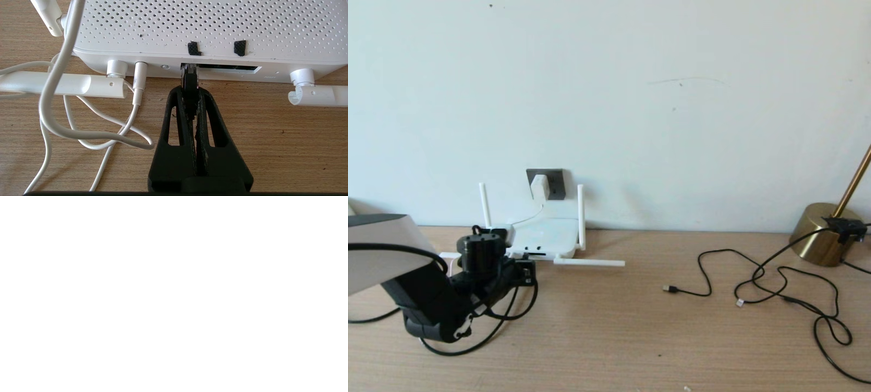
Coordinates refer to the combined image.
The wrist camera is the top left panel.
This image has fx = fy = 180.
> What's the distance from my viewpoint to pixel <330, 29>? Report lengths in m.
0.120
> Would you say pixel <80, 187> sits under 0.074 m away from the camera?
no
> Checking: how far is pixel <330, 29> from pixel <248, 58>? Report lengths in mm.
61
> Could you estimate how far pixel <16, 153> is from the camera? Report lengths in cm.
13.8
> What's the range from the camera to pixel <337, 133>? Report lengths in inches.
5.5
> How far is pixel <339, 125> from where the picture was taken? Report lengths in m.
0.141
